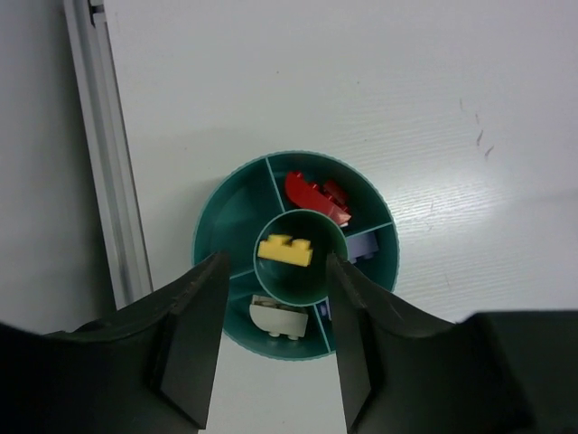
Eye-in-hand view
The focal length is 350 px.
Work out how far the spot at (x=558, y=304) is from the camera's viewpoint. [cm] approx. 36.4cm
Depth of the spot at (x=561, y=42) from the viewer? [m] approx. 0.377m
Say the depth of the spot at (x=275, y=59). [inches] approx. 13.8in
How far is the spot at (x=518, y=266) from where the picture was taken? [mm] approx. 362mm
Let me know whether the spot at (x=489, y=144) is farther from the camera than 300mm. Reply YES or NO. YES
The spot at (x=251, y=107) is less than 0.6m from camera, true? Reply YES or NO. YES
